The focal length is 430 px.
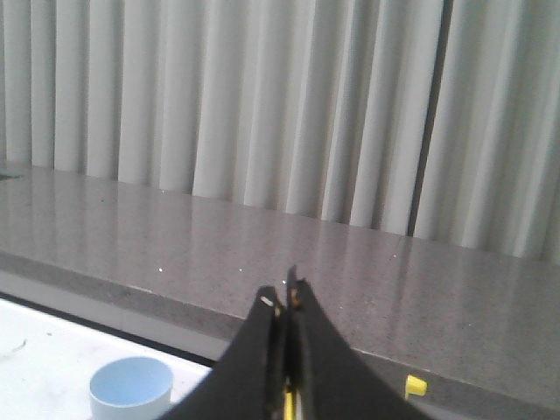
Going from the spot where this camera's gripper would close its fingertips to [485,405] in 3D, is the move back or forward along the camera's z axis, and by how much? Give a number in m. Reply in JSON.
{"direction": "forward", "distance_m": 0.384}

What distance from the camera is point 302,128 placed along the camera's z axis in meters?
1.183

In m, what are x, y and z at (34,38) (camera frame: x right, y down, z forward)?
(-0.811, -0.538, 1.452)

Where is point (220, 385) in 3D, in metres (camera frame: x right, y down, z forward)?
(-0.009, 0.030, 0.070)

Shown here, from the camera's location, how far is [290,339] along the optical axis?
98 mm

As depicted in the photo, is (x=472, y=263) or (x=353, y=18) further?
(x=353, y=18)

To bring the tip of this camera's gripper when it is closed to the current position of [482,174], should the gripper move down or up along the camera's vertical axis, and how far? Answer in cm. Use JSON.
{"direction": "up", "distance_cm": 9.3}

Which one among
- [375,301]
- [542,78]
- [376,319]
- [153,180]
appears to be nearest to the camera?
[376,319]

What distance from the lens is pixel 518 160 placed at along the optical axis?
1.044m

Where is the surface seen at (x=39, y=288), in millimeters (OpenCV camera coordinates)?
(-410, 152, 751)

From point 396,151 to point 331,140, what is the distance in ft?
0.584

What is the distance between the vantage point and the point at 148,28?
4.392 feet

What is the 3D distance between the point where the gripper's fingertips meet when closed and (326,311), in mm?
555

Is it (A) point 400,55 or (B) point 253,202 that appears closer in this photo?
(A) point 400,55

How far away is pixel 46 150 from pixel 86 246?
908 mm

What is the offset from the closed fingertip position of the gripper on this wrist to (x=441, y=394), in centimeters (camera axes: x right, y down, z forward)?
(19.3, 19.9, 40.2)

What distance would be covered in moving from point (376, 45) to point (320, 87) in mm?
176

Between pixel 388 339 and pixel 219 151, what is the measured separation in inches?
34.29

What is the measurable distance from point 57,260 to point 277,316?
75.3cm

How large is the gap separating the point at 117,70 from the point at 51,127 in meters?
0.344

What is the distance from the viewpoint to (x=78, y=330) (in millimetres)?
708

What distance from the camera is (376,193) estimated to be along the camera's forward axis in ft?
3.865

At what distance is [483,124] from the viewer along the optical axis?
1.041m

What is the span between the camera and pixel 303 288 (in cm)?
10.9

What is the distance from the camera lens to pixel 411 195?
3.689ft

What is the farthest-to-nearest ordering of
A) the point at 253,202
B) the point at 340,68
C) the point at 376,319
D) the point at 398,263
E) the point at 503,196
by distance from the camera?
the point at 253,202 → the point at 340,68 → the point at 503,196 → the point at 398,263 → the point at 376,319

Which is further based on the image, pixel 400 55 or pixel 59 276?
pixel 400 55
